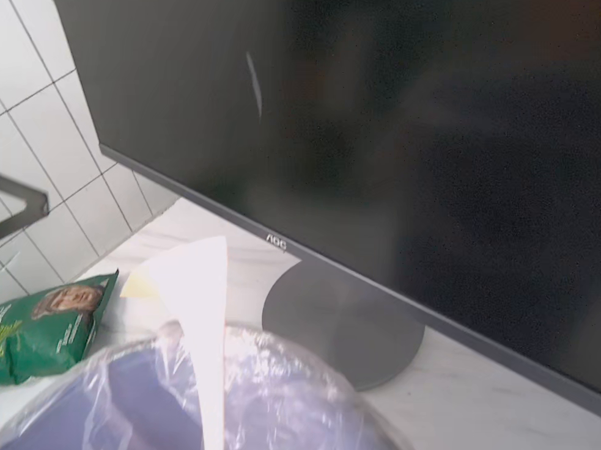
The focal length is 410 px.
(1) Say the depth of the spot at (584, 281). (in centimeters) Answer in JSON.
Solution: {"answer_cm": 24.9}
(2) From this vantage point, how far off is the spot at (329, 431)? (in centimeters) Answer in JSON.
Solution: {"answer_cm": 19.4}
(3) Estimate the extra distance from the camera to the spot at (72, 231) compared with the spot at (360, 348). (in centimeters) Answer in JSON.
Solution: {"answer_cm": 19.0}
(4) how far away is the spot at (542, 225) from the camera in this shot
(in centimeters) Answer in JSON.
Solution: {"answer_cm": 24.7}
